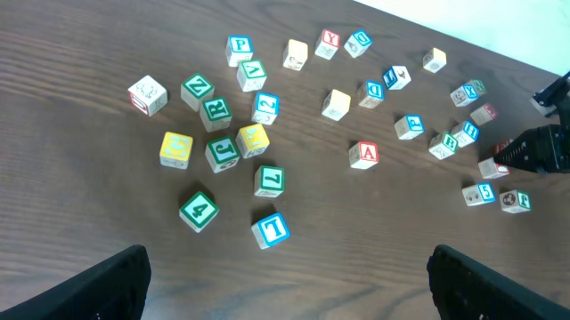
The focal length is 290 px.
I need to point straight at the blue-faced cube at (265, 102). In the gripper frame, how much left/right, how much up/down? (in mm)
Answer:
28 millimetres left; 27 millimetres down
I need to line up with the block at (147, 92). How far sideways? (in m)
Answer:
0.162 metres left
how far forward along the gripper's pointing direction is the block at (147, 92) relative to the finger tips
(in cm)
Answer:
26.3 centimetres
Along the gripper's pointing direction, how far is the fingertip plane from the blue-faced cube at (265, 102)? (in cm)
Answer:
30.6 centimetres
